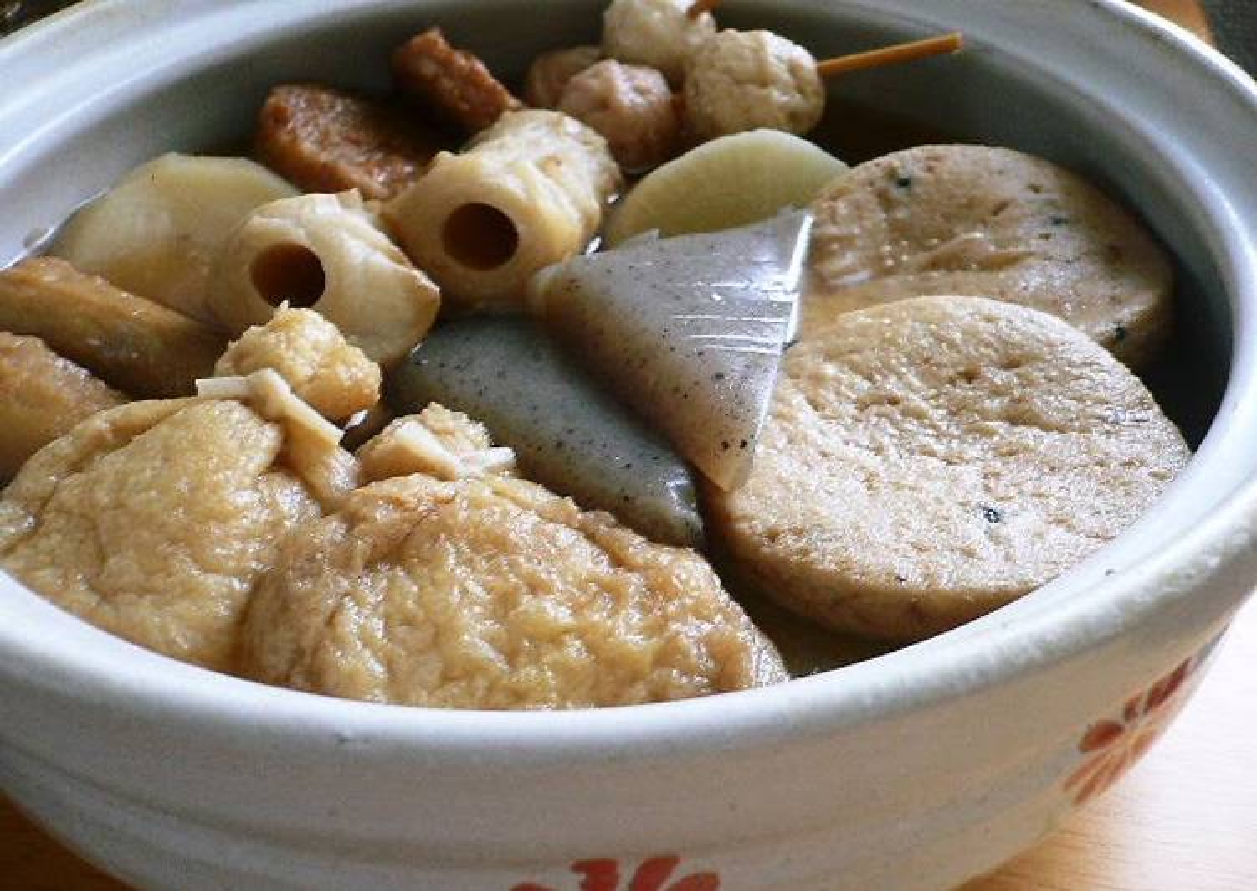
Jaw opening for the gray konnyaku triangle seen at (688,332) (m)? -> 0.050
What is the true length of the skewered fish ball seen at (626,111), not its size in pixels (m)? -> 0.028
Which one is closer to the lens, the gray konnyaku triangle seen at (688,332) or the wooden skewer seen at (892,54), in this image? -> gray konnyaku triangle
What is the depth value of the deep-fried tofu seen at (342,141) (m)? -> 0.489
Say the depth of the skewered fish ball seen at (626,111). Use m. -> 0.490
